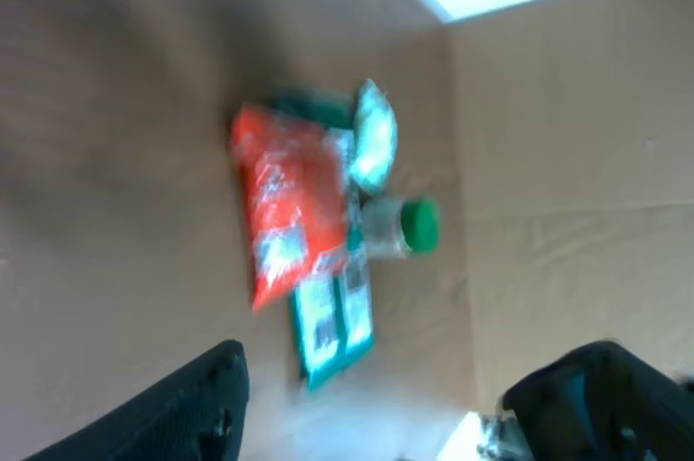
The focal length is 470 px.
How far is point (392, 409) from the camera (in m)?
0.632
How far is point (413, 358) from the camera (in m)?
0.707
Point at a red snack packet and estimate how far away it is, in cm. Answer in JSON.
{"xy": [285, 151], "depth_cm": 40.8}
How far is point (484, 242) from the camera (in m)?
0.945
